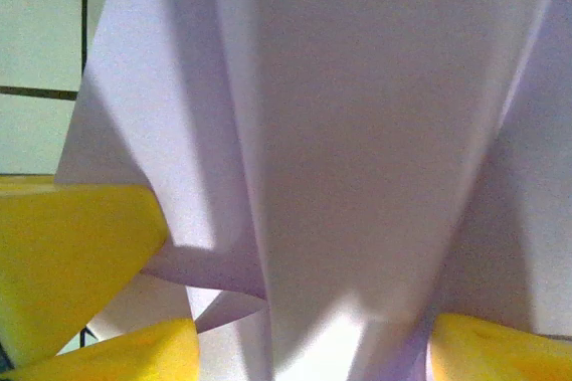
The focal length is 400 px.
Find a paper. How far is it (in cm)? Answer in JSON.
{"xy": [305, 101], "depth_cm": 8.7}
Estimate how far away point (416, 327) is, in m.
0.093
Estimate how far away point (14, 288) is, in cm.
6.9
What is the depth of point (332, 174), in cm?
8.9
